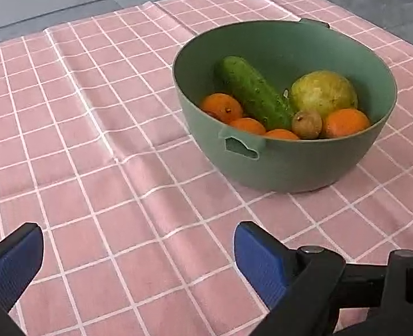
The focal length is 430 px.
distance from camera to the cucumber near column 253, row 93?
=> From the viewpoint of this photo, the cucumber near column 253, row 93 is 15.0 inches away.
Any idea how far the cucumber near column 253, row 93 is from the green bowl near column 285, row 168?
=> The distance separating the cucumber near column 253, row 93 and the green bowl near column 285, row 168 is roughly 4.0 inches.
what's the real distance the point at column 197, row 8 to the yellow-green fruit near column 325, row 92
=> Measured in 3D, the distance from the point at column 197, row 8 to the yellow-green fruit near column 325, row 92 is 13.9 inches.
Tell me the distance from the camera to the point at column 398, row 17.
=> Looking through the camera, the point at column 398, row 17 is about 62.4 inches away.
